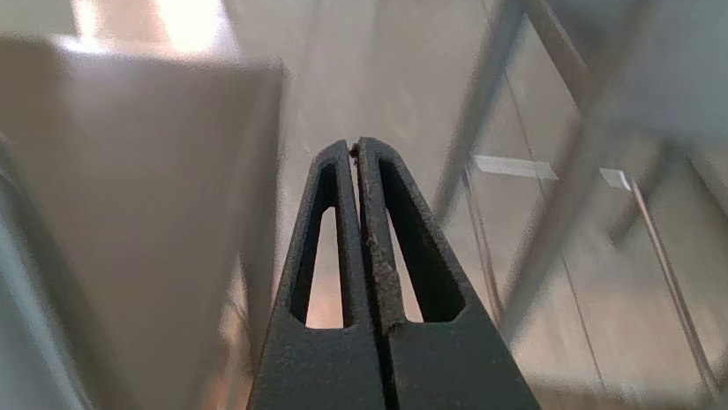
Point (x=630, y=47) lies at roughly 525 millimeters from the camera.
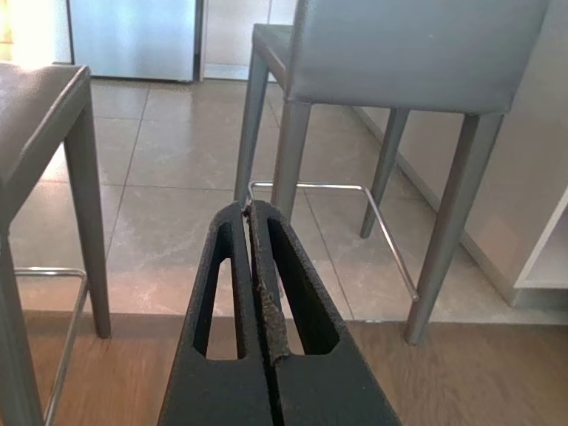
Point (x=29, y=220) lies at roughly 1284 millimeters from the camera.
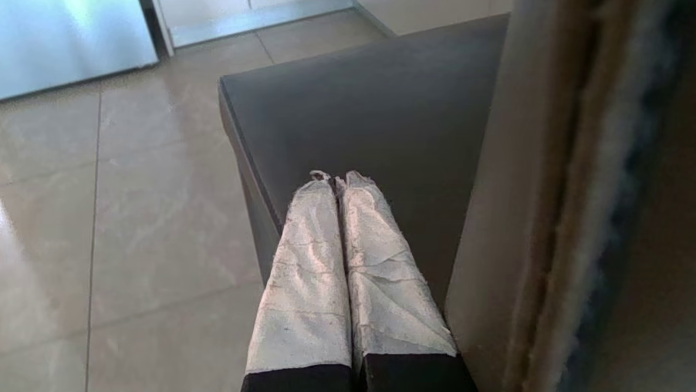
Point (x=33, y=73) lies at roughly 1637 millimeters from the camera.
